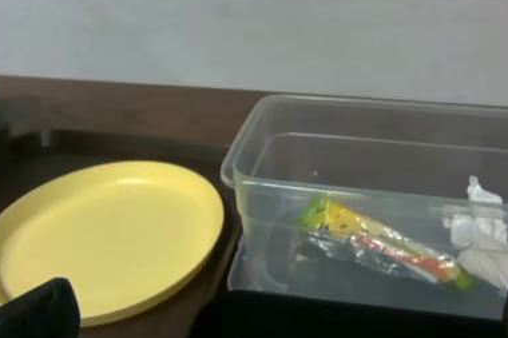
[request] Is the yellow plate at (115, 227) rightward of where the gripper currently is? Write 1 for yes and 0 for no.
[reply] 0
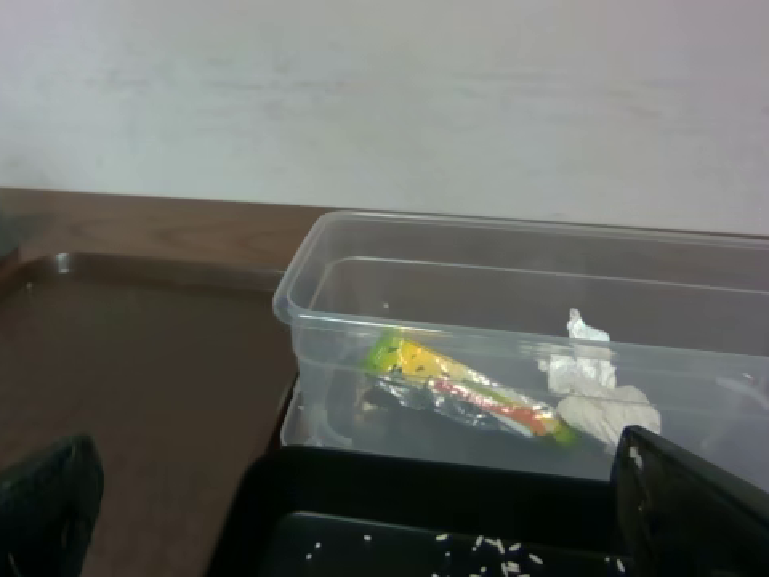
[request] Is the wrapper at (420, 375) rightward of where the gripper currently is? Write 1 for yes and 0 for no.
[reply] 1
